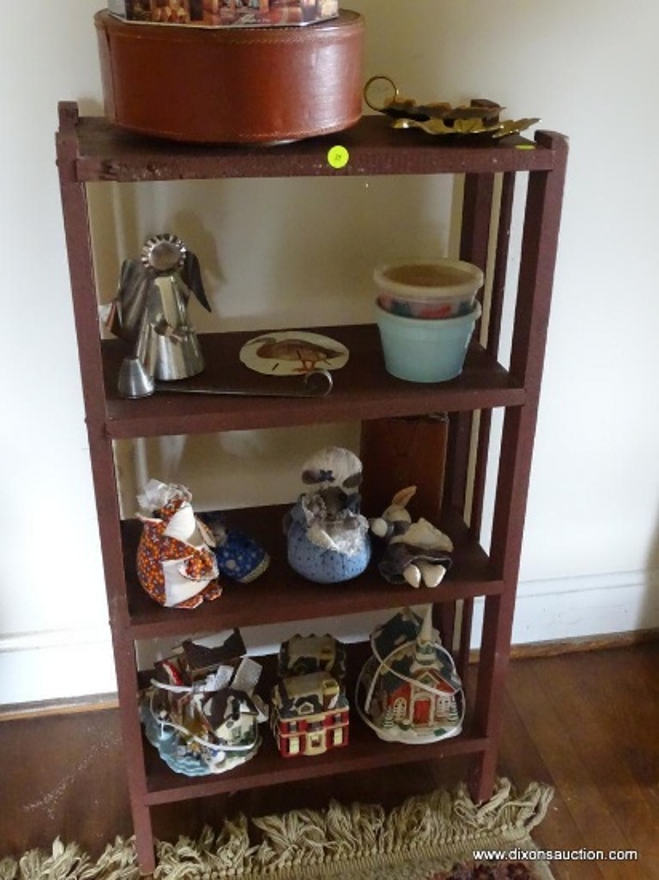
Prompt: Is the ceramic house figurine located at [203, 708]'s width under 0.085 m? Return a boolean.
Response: False

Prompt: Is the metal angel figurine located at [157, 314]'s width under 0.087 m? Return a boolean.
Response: False

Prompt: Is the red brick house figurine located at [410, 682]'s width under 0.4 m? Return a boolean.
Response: True

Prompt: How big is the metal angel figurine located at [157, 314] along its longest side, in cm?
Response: Roughly 22.6 cm.

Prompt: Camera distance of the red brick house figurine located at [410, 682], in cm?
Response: Maybe 232.9 cm.

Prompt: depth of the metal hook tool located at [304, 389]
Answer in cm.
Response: I'd say 203.8 cm.

